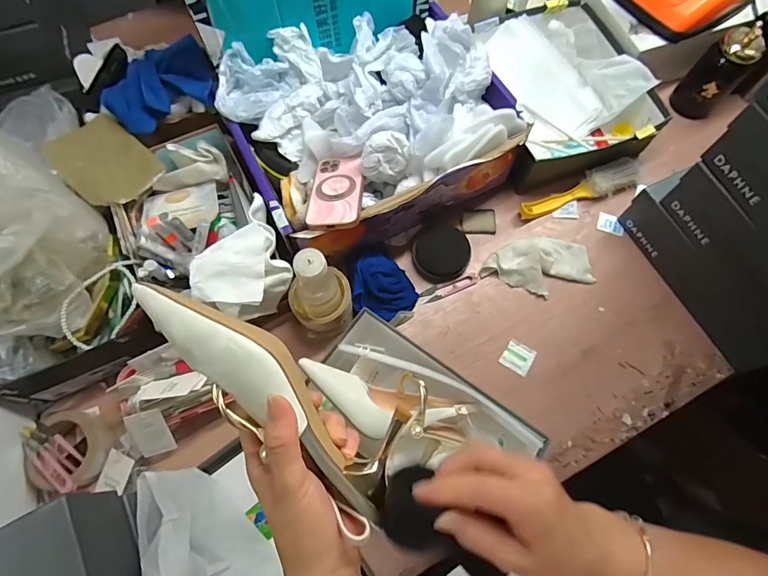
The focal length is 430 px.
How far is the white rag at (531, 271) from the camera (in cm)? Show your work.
Edges: (489, 256), (595, 282)
Physical size ~ 18.0 cm
Apparent size = sqrt((595 - 489)**2 + (282 - 256)**2) = 109 px
Distance from the camera = focal length * physical size / apparent size = 430 * 18.0 / 109 = 71.0 cm
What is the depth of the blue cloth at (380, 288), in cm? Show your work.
Edges: (384, 254), (385, 320)
Physical size ~ 10.4 cm
Apparent size = sqrt((385 - 384)**2 + (320 - 254)**2) = 66 px
Distance from the camera = focal length * physical size / apparent size = 430 * 10.4 / 66 = 67.8 cm
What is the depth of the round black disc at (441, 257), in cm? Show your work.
Edges: (440, 224), (440, 283)
Physical size ~ 9.6 cm
Apparent size = 283 - 224 = 59 px
Distance from the camera = focal length * physical size / apparent size = 430 * 9.6 / 59 = 70.0 cm
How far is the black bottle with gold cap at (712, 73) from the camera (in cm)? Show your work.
Edges: (767, 14), (677, 114)
Physical size ~ 23.6 cm
Apparent size = sqrt((767 - 677)**2 + (114 - 14)**2) = 135 px
Distance from the camera = focal length * physical size / apparent size = 430 * 23.6 / 135 = 75.2 cm
